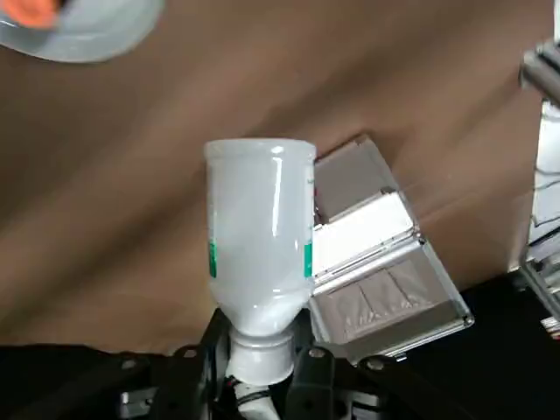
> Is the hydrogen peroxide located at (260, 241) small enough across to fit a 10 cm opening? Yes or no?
Yes
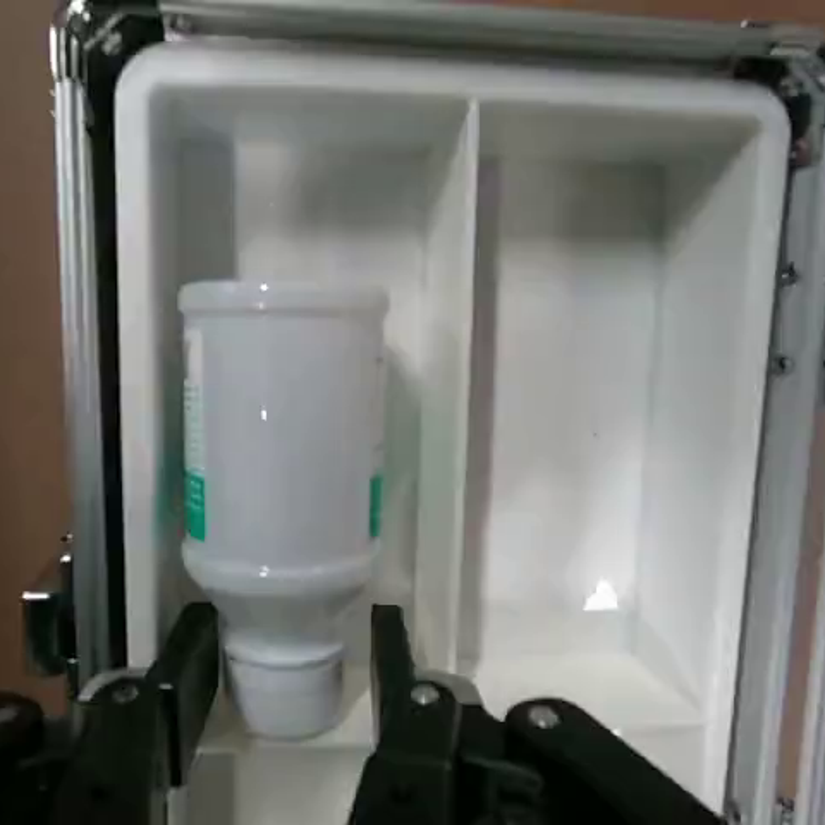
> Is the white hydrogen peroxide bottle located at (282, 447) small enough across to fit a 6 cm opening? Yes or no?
Yes
